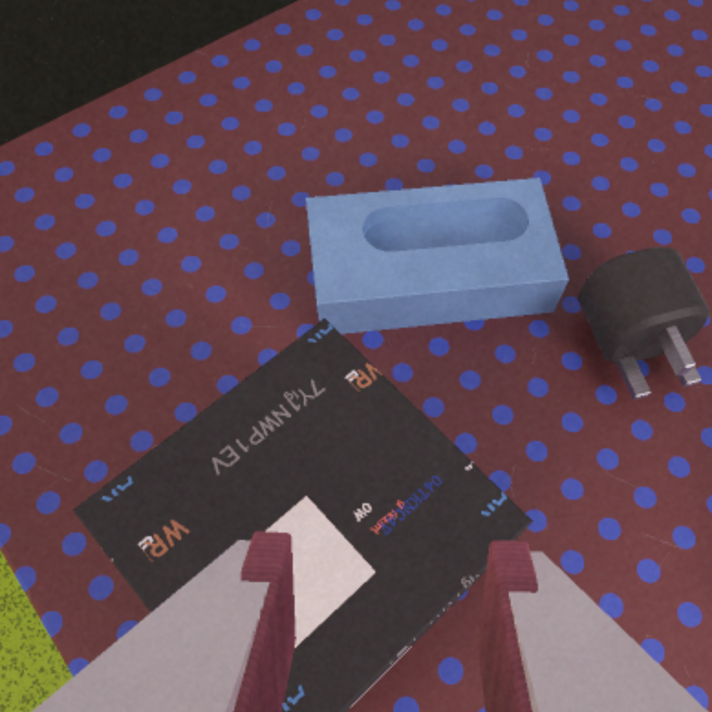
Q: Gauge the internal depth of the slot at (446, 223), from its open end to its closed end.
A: 0.9 centimetres
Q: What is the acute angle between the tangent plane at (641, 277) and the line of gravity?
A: 84 deg
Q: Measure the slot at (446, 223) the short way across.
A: 2.3 centimetres
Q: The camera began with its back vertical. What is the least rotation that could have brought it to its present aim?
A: 62 deg
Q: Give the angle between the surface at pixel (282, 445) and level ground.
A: 0 deg
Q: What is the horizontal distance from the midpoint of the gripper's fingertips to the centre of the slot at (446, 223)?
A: 16.6 centimetres
